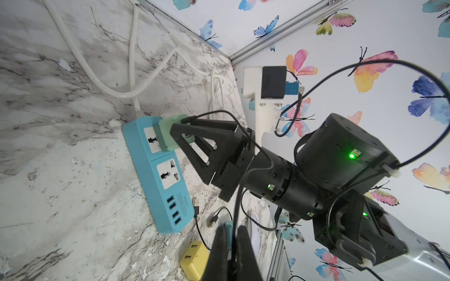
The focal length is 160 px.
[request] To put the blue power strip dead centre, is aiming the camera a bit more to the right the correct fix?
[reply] no
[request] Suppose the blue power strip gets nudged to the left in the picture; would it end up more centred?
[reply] no
